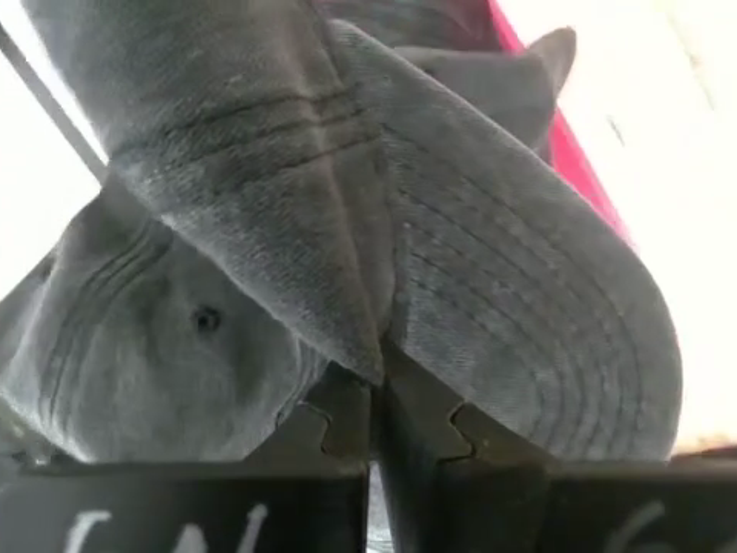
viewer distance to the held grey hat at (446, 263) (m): 0.114
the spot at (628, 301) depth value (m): 0.121
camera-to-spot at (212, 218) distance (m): 0.088
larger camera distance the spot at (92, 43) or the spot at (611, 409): spot at (611, 409)
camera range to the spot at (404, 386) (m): 0.083
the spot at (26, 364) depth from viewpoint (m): 0.120
